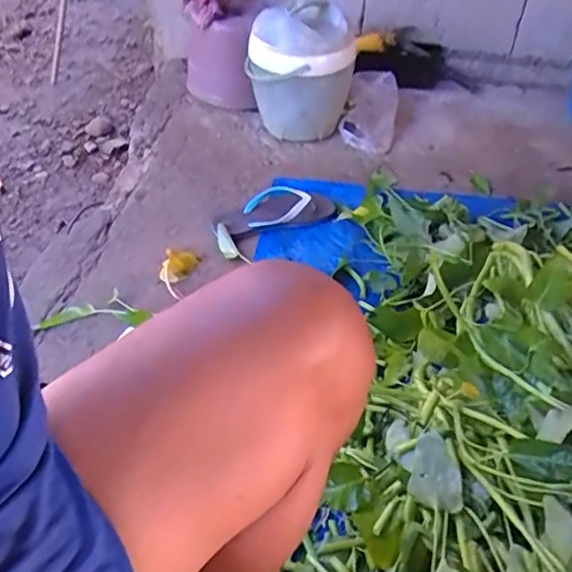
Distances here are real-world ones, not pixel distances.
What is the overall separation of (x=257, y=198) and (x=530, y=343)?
0.642 meters

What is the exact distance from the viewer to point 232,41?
1.291 metres

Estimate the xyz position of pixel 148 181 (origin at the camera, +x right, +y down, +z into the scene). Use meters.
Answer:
(-0.298, -0.226, 1.268)

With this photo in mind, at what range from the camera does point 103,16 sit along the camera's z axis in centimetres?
239.1

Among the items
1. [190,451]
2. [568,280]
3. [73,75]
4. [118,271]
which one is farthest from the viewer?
[73,75]

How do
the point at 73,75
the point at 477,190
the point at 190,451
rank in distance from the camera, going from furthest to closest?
the point at 73,75 → the point at 477,190 → the point at 190,451

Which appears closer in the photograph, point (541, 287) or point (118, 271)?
point (541, 287)

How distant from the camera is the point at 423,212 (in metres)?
1.140

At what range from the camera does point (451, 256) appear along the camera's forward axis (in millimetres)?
1040

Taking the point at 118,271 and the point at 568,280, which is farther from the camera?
the point at 118,271

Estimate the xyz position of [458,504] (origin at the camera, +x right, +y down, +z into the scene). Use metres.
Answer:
(0.179, 0.226, 0.609)

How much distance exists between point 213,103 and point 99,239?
1.651 feet

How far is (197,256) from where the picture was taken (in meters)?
1.063

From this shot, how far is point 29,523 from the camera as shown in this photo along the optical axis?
308 millimetres

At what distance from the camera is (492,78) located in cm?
162.5

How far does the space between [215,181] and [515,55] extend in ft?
2.827

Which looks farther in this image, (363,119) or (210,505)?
(363,119)

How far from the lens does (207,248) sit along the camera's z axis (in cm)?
108.9

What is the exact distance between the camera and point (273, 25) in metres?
1.163

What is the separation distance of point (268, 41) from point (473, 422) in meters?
0.865

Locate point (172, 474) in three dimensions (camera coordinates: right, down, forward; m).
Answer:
(-0.066, 0.109, 0.340)

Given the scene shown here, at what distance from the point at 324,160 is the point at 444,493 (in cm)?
85.7

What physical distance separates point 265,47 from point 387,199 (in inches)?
15.90
